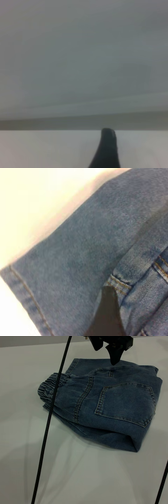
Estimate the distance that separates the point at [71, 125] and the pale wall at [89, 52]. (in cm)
about 29 centimeters
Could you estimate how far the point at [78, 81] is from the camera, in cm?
about 50 centimeters
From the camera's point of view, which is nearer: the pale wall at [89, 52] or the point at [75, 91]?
the pale wall at [89, 52]
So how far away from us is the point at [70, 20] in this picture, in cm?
about 35 centimeters
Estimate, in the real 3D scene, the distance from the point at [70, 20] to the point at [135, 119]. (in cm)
about 29 centimeters
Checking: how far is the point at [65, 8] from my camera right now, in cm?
about 34 centimeters
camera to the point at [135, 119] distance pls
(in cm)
about 52 centimeters
